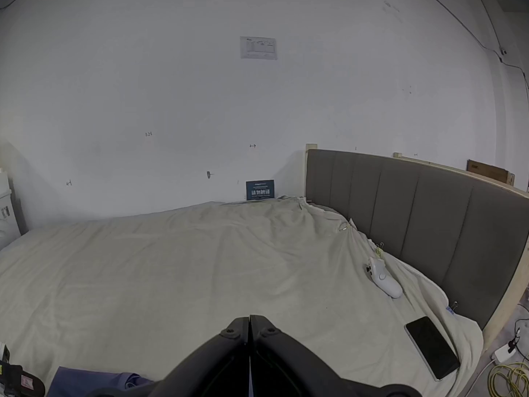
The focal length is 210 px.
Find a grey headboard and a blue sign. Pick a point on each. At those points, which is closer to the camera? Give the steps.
Grey headboard: pixel (431, 205), depth ≈ 38.1 cm
Blue sign: pixel (256, 190), depth ≈ 126.0 cm
Depths: 38.1 < 126.0
Answer: grey headboard
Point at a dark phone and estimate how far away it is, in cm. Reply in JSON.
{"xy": [421, 333], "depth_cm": 29.4}
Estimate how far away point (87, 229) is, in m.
0.884
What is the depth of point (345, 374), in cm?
26.7
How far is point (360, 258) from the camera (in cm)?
54.9
